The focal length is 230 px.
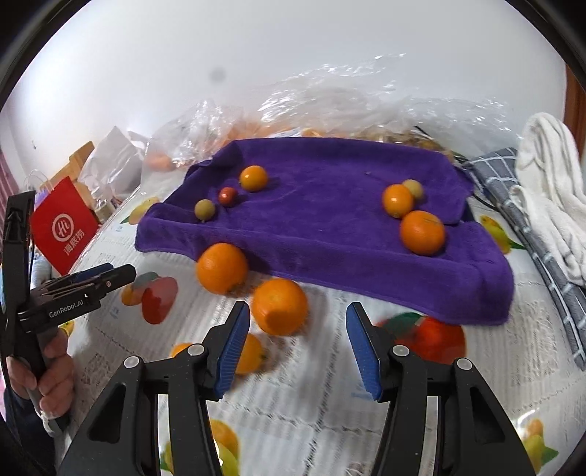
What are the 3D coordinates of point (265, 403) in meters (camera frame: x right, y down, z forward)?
(-0.020, 0.099, 0.120)

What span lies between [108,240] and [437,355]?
17.08 inches

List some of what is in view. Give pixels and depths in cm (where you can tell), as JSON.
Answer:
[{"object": "purple towel", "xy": [330, 227], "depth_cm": 21.4}, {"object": "small red fruit", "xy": [228, 196], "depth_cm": 24.7}, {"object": "grey checked cloth", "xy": [513, 205]}]

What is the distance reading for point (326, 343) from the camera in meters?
0.145

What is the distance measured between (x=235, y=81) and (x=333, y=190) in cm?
33.9

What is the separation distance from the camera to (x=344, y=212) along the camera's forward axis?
226 mm

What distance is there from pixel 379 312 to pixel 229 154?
29.6 cm

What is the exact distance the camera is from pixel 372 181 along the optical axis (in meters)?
0.263

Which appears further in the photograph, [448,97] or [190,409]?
[448,97]

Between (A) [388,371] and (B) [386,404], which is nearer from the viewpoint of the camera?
(A) [388,371]

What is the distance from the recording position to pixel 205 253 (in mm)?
165

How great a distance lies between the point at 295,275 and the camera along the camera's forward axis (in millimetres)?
180

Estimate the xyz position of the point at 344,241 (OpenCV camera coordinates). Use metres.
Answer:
(0.043, -0.007, 0.200)

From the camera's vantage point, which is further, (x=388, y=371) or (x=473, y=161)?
(x=473, y=161)

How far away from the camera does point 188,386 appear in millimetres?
55

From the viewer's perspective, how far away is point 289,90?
0.326 meters

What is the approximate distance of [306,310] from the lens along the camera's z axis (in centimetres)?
14.7

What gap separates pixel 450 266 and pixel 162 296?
243 millimetres
